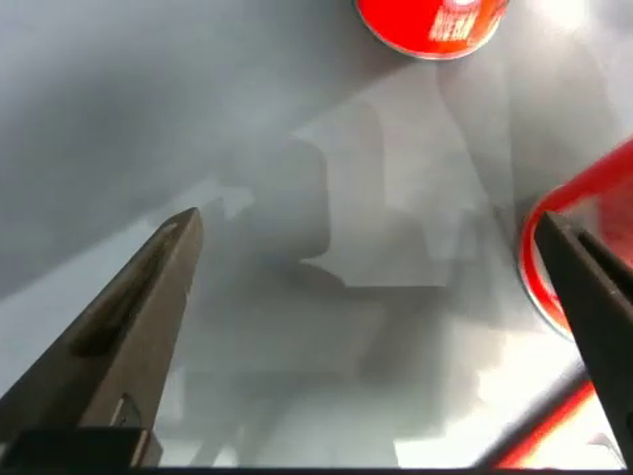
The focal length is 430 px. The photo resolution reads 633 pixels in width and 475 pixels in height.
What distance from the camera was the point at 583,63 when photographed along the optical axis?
0.659 ft

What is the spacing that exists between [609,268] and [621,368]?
0.024 m

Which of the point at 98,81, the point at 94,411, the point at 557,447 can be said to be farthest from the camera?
the point at 98,81

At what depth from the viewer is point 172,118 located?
0.617 ft

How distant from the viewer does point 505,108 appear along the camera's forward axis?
0.631 feet

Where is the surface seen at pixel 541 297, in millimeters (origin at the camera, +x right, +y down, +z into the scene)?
(87, 23, 163)

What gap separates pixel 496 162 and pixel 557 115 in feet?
0.131

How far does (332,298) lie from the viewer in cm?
16.7

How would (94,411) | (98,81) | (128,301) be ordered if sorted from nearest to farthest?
1. (94,411)
2. (128,301)
3. (98,81)

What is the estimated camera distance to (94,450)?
0.063 metres

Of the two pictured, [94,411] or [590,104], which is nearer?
[94,411]

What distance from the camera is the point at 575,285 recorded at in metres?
0.103

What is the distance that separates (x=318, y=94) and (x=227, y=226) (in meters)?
0.071

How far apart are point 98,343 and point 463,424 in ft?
0.413

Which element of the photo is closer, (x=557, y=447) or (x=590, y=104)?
(x=557, y=447)

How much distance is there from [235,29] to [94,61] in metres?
0.063

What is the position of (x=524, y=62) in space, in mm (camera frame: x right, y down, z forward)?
(98, -82, 200)

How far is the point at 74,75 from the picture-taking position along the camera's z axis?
19.3 centimetres

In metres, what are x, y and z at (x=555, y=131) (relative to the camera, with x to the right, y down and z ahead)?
(0.108, -0.048, 0.190)

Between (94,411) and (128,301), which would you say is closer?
(94,411)

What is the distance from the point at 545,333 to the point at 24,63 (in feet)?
0.799

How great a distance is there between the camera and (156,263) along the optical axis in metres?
0.105

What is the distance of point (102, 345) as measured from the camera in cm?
8.7
